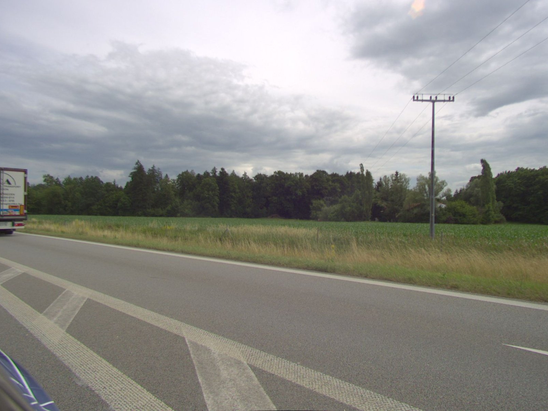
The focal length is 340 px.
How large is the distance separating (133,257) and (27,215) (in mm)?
13026

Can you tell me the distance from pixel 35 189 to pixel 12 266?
42.7ft

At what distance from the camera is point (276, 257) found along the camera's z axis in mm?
13195

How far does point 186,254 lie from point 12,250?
7.71 metres

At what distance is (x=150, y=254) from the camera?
12.1m

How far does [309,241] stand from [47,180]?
52.1 ft

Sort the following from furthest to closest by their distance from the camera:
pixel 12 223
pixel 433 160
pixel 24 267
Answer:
pixel 433 160, pixel 12 223, pixel 24 267

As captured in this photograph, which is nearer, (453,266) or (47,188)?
(453,266)

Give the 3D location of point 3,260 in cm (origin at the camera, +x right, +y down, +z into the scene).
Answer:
(-819, 163, 1079)

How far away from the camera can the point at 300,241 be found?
61.3 feet

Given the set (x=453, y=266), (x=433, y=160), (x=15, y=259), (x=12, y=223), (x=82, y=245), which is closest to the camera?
(x=453, y=266)

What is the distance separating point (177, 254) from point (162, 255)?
505 mm

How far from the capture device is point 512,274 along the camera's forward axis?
7.81 metres

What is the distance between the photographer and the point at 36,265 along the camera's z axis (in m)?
9.64

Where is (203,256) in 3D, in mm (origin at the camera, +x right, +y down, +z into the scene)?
(-2288, 1612, 11353)

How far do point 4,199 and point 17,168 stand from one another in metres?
1.78

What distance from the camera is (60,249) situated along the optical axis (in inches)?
557

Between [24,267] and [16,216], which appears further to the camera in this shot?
[16,216]

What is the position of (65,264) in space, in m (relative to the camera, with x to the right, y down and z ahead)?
(-5.91, 1.63, 10.01)

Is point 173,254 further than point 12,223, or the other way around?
point 12,223

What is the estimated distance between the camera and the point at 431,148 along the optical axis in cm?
2727

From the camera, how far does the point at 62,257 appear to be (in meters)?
11.4

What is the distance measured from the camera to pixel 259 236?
63.2ft
